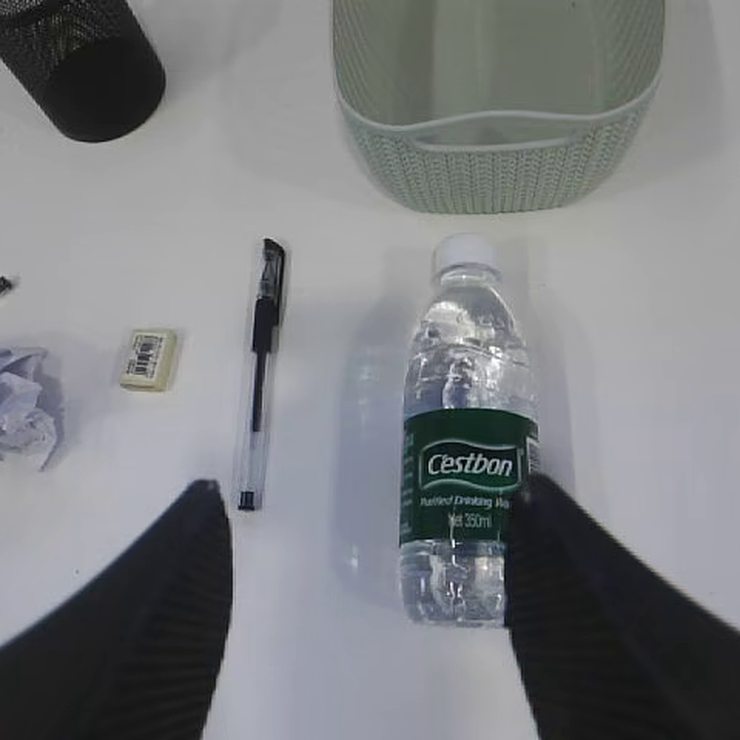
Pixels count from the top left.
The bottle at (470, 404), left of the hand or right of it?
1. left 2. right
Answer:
2
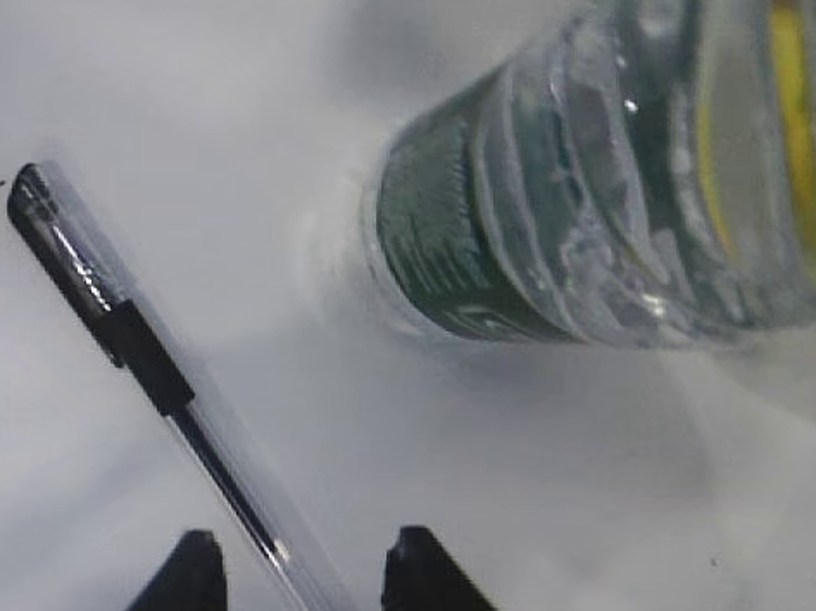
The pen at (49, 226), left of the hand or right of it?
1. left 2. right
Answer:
1
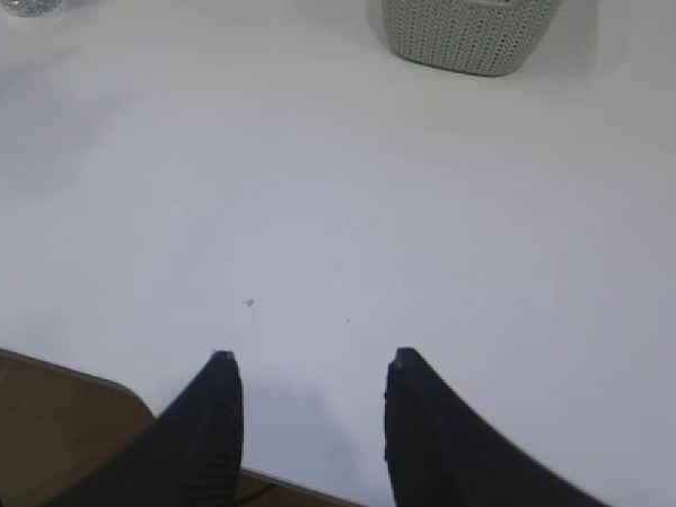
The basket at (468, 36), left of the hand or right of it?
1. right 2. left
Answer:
1
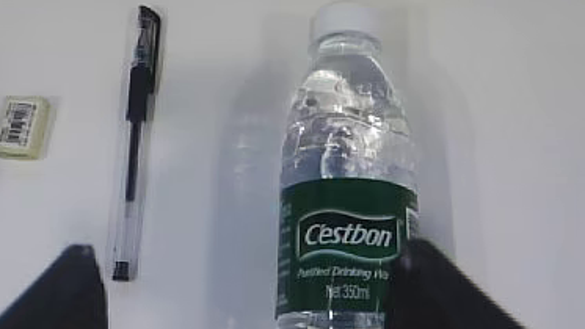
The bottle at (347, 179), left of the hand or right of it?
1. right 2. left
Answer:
1
